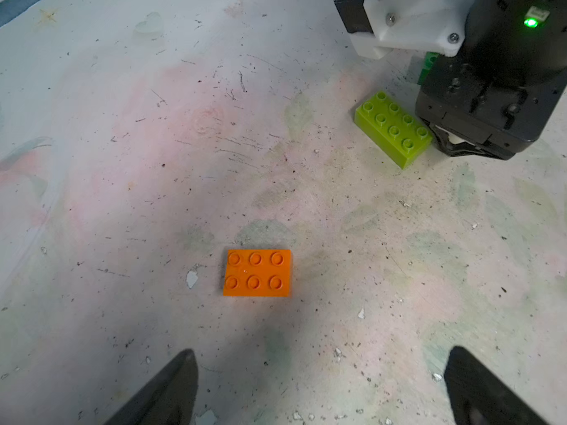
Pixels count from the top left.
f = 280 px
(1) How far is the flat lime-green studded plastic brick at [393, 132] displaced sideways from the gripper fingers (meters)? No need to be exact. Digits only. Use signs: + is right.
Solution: 0.06
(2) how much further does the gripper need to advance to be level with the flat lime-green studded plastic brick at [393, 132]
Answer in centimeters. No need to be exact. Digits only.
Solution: 17
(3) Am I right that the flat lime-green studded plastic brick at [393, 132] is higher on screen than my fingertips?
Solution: yes
